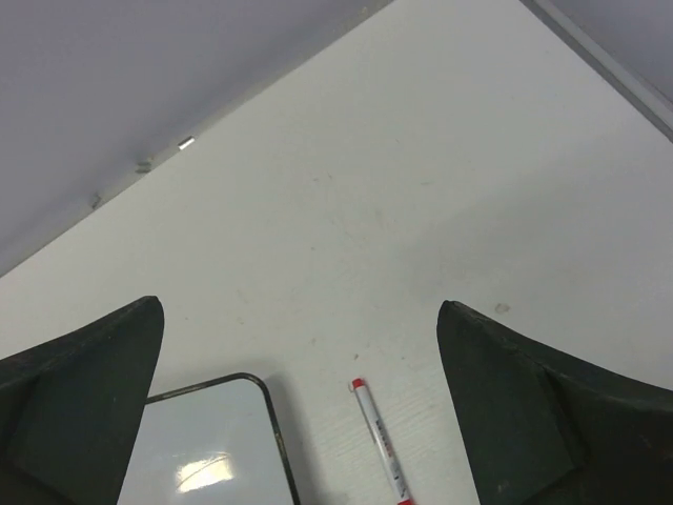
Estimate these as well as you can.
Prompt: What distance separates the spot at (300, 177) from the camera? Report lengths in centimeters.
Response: 51.3 cm

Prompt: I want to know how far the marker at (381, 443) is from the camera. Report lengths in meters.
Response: 0.377 m

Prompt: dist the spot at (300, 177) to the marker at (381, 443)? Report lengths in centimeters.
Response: 28.7 cm

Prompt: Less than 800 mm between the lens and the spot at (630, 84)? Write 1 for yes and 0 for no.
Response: 1

